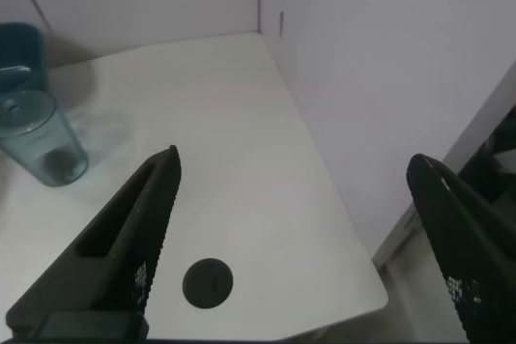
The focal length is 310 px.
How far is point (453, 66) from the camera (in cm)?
22.7
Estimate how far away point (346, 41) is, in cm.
35.7
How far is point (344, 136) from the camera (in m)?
0.41
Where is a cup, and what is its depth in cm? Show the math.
Location: (35, 135)
Opposite edges: (17, 161), (58, 111)
Size in the image = √((58 − 17)² + (161 − 111)²) = 65 px
Real size ≈ 7.7 cm
Distance = focal length × real size ÷ size in the image = 310 × 7.7 ÷ 65 = 36.7 cm
